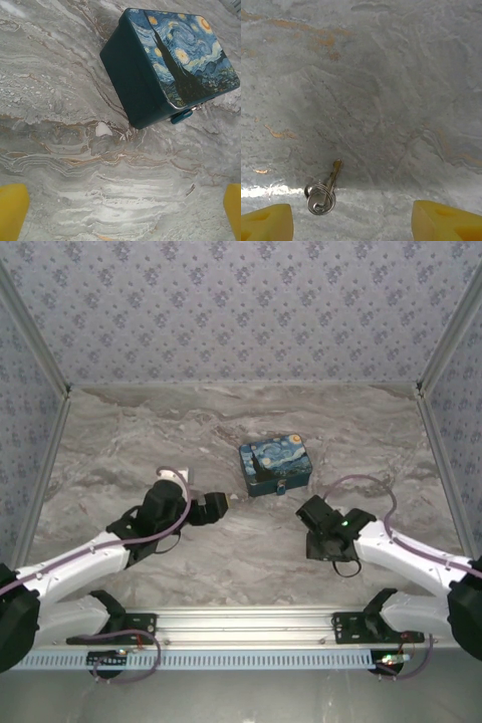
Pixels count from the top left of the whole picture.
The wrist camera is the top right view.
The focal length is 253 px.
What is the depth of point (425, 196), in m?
0.129
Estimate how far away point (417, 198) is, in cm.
12.9
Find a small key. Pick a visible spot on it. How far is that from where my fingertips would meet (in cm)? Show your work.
Where the fingertips would meet: at (352, 214), depth ≈ 9.3 cm
Small key: at (334, 173), depth ≈ 12.6 cm
Forward = object depth - fingertip depth = 12.6 - 9.3 = 3.3 cm
Right of the fingertips ≈ -0.8 cm
Down from the fingertips ≈ -0.8 cm
Distance = sqrt(forward^2 + right^2 + down^2) = sqrt(3.3^2 + (-0.8)^2 + (-0.8)^2) = 3.5 cm
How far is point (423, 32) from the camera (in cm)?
11.5
